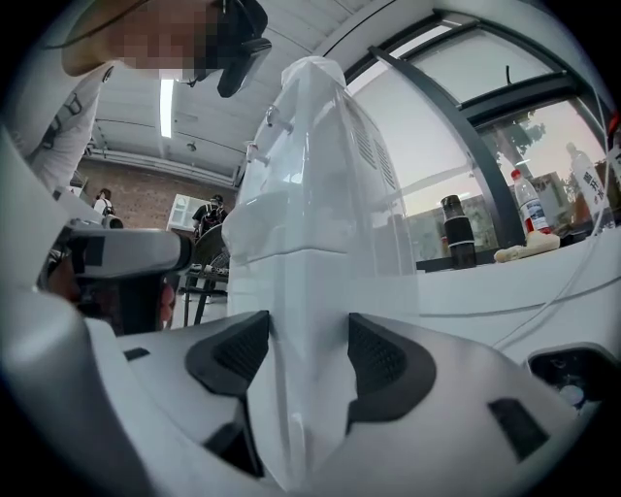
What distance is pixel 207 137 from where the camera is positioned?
6.902ft

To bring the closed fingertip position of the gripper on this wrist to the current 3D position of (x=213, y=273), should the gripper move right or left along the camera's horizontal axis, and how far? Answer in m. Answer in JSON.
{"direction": "left", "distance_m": 0.355}

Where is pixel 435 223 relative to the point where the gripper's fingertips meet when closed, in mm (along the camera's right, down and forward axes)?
(559, -142, 422)

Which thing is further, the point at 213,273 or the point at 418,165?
the point at 418,165

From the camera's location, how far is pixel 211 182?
115.18 inches

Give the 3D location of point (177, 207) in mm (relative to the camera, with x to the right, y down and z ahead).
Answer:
(-2621, -727, 2267)

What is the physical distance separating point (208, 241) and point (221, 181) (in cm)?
333.2

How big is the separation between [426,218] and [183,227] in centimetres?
348.3

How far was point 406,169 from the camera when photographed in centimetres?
64.1

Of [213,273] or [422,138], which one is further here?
[422,138]

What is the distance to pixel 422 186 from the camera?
0.574 meters

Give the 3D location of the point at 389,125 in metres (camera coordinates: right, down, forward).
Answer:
(0.509, -0.756, 0.717)

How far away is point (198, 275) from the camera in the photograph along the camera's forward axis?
1.478 feet

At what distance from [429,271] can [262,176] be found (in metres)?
0.656

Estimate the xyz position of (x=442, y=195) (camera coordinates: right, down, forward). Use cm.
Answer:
(59.1, -21.5, 50.2)

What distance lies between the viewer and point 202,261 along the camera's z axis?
0.452m

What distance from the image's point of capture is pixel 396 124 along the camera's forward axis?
67.7cm

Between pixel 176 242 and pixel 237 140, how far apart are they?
3.274 metres

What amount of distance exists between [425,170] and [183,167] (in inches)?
153.07

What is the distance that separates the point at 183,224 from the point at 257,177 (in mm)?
3082

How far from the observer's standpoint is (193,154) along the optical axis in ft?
7.969

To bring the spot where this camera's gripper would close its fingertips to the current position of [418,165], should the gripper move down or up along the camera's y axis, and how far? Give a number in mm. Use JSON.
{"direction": "up", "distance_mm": 448}

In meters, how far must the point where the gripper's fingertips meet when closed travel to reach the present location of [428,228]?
0.710

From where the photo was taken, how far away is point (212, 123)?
185.6 cm
